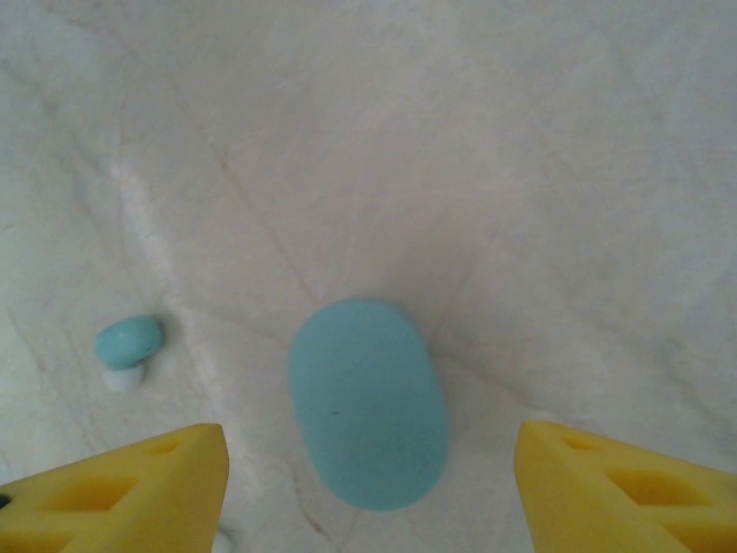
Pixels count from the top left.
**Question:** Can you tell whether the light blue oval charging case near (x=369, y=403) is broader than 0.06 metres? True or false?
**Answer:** false

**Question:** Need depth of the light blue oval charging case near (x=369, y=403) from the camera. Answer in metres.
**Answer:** 0.123 metres

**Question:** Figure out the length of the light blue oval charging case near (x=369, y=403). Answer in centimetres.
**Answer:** 5.8 centimetres

